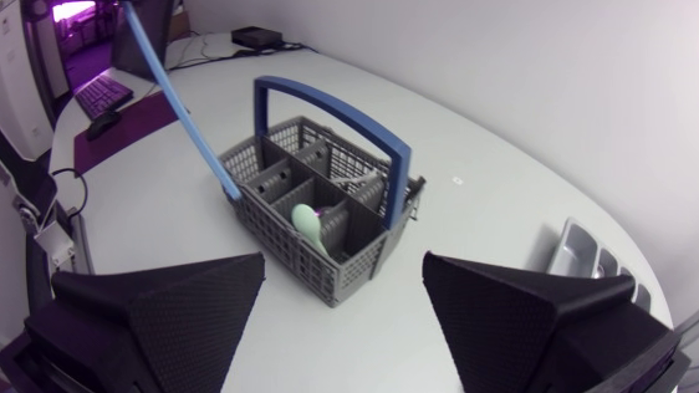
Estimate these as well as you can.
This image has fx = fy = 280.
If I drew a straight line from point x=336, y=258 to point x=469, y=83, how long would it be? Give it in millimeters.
My estimate is 589 millimeters.
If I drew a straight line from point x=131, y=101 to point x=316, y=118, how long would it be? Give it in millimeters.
My estimate is 625 millimeters.
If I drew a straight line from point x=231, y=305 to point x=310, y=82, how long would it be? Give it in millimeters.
My estimate is 779 millimeters.
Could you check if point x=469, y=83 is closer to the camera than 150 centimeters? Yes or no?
Yes
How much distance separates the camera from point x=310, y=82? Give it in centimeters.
I'd say 76.3 centimeters.
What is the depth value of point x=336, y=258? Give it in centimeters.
35.9 centimeters.
